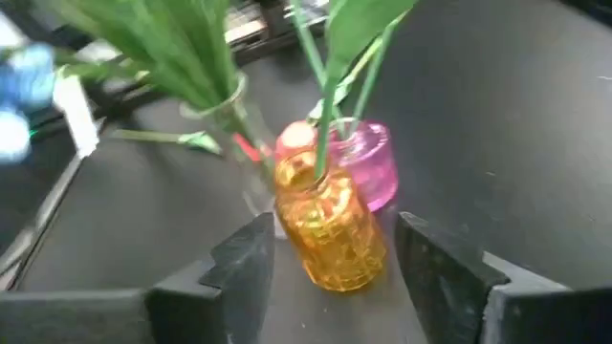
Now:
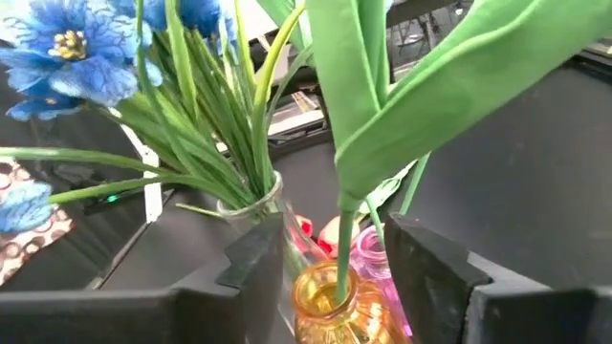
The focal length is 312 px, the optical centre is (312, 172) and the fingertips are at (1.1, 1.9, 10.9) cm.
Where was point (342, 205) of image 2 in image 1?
[329, 72]
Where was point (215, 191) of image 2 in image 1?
[182, 90]
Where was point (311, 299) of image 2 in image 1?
[289, 182]
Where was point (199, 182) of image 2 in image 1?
[166, 81]
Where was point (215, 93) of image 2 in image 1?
out of view
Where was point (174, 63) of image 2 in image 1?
out of view
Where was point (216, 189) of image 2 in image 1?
[183, 88]
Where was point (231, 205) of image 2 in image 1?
[198, 106]
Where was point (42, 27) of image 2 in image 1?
out of view
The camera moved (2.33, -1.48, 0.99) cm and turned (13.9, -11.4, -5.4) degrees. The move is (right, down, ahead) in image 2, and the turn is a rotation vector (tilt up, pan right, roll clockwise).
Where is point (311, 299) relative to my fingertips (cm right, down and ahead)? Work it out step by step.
In image 1: (289, 182)
Lens distortion: small
Corrected for the turn = (289, 182) rotated by (-13.9, 11.4, 5.4) degrees = (347, 261)
Shift in y = 261 - 299 = -38 px
Pixels from centre = 261 - 172 = 89 px
Depth = (focal length × move down - pixels from centre × move ahead) / shift = (312 × (-1.48) - 89 × 0.99) / (-38) = (-461.76 - 88.11) / (-38) = -549.87 / (-38) = 14.5 cm
Right of the camera = (x - centre x) × depth / focal length = (311 - 312) × 14.5 / 312 = 0.0 cm
Down from the camera = (y - centre y) × depth / focal length = (299 - 172) × 14.5 / 312 = 5.9 cm
Offset = (right, down, depth) - fingertips = (0.0, 5.9, 14.5) - (1.1, 1.9, 10.9) = (-1.1, 4.0, 3.6) cm
Between the fingers? no
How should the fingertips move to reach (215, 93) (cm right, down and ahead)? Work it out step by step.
In image 1: out of view, so can't triangulate
Depth by eye ≈ 16.1 cm
Right of the camera = (x - centre x) × depth / focal length = (215 - 312) × 16.1 / 312 = -5.0 cm
Down from the camera = (y - centre y) × depth / focal length = (93 - 172) × 16.1 / 312 = -4.1 cm
Offset = (right, down, depth) - fingertips = (-5.0, -4.1, 16.1) - (1.1, 1.9, 10.9) = (-6.1, -6.0, 5.2) cm
Between the fingers? no
